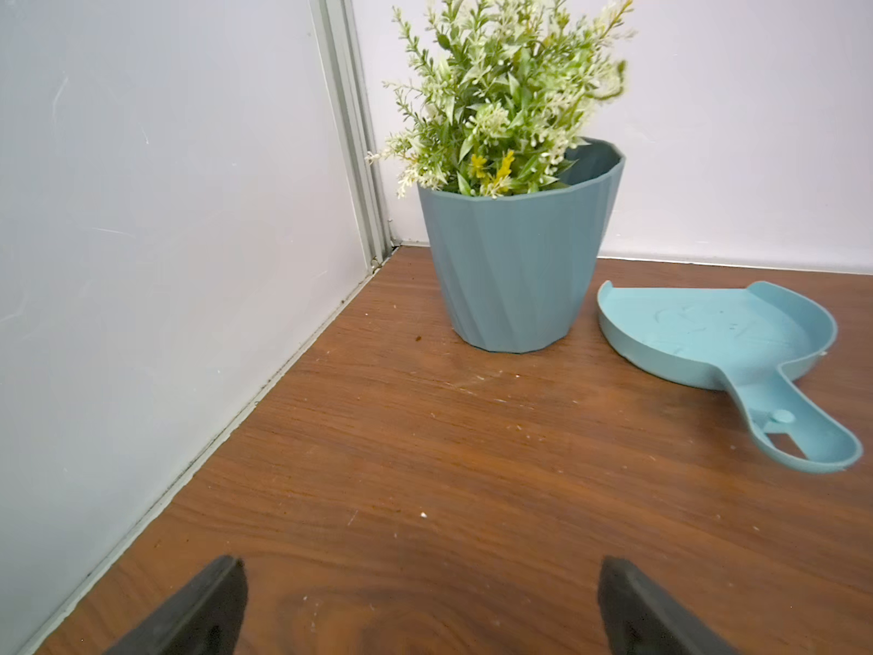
How far are the tips of the gripper jaws from the light-teal dustpan at <733, 339>? A rough figure will do. Tell me briefly.
Answer: Around 12 in, I'd say.
